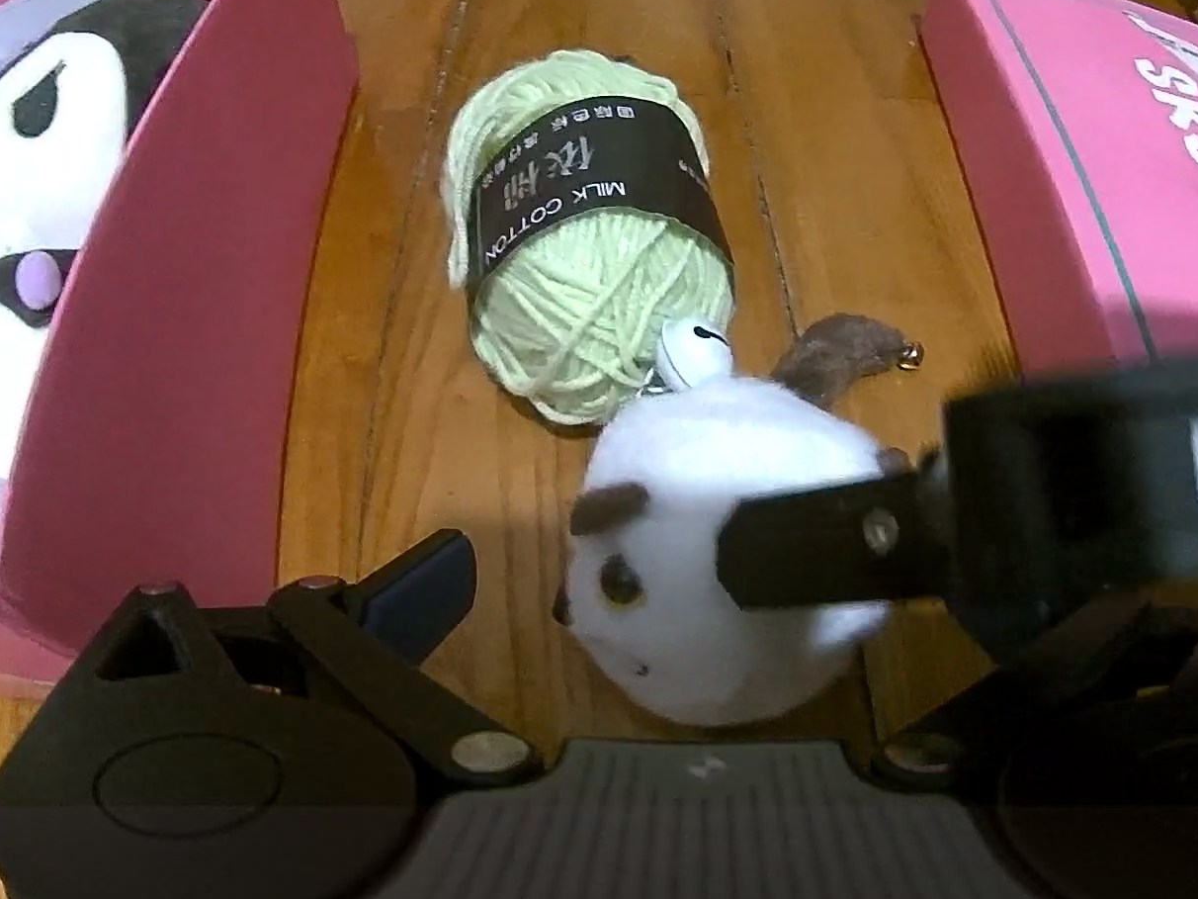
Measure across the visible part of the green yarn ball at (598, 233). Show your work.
Actual span ≈ 7.4 cm
Opposite edges: (448, 268), (715, 207)
Apparent span = sqrt((715 - 448)^2 + (268 - 207)^2) = 274 px
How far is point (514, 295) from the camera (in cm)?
17.3
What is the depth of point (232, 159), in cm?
17.7
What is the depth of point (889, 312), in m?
0.258
